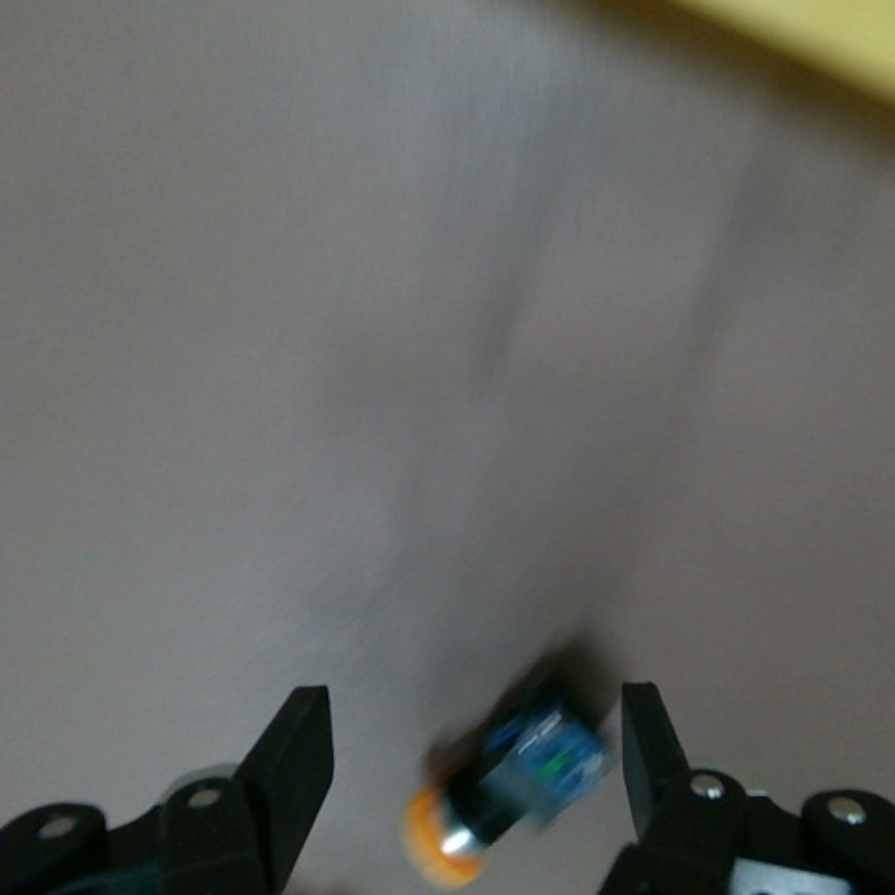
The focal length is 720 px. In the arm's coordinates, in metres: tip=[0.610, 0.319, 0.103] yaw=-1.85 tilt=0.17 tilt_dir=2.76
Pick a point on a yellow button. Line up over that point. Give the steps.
Yellow button: pixel (431, 841)
Where the gripper would land: (494, 533)
Error right in the image ≈ -0.024 m
Error up in the image ≈ -0.111 m
Image right, in the arm's axes = (cos(yaw), sin(yaw)) = (cos(-1.85), sin(-1.85)) = (-0.276, -0.961)
Image up, in the arm's axes = (-sin(yaw), cos(yaw)) = (0.961, -0.276)
Move = error right · image right + error up · image up = -0.024 · (-0.276, -0.961) + (-0.111) · (0.961, -0.276) = (-0.100, 0.054) m
Target = tip + move = (0.610, 0.319) + (-0.100, 0.054) = (0.510, 0.373) m
Length of the move = √((-0.100)² + 0.054²) = 0.114 m
Lined up to begin with (within 0.02 m)? 0.114 ≥ 0.02, so no
